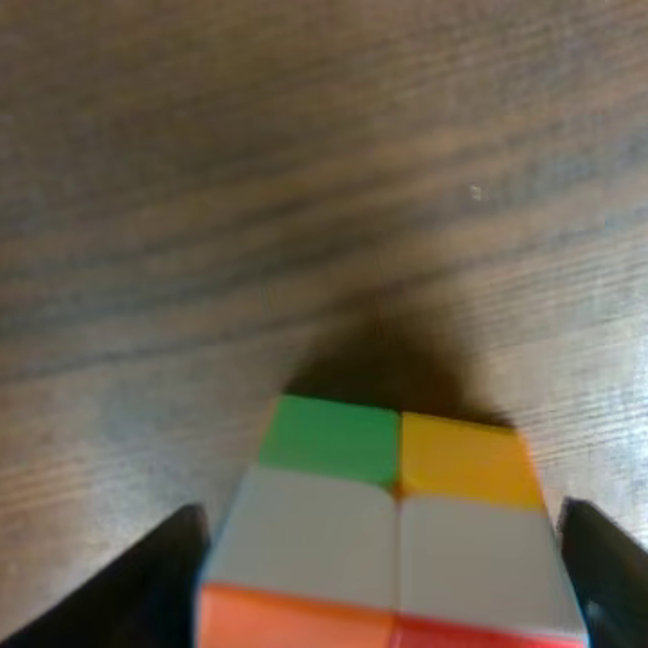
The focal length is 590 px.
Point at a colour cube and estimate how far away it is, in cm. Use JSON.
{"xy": [384, 549], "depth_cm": 7.7}
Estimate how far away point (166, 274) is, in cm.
11.0
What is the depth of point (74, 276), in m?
0.11
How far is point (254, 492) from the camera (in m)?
0.09
